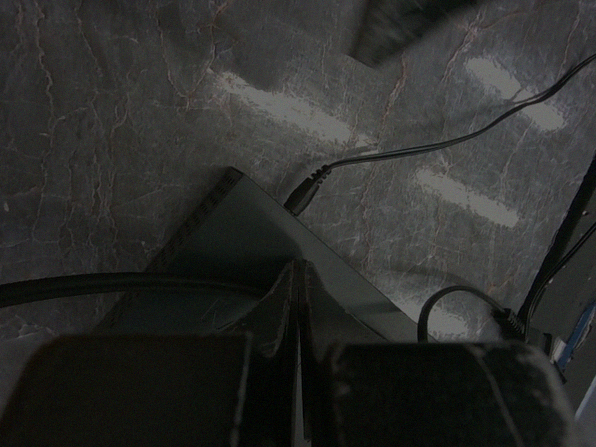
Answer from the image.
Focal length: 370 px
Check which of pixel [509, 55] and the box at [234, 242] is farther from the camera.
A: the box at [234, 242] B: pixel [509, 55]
B
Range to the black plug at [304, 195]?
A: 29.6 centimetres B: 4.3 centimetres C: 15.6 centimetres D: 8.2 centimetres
C
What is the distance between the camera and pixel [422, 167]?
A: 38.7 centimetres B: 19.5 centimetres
B
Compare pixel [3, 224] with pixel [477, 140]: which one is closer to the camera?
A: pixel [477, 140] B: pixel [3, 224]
B
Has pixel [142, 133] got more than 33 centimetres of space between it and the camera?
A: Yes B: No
B
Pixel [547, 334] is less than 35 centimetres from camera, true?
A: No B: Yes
B
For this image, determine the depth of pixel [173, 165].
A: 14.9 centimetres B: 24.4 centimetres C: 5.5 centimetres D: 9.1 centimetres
A
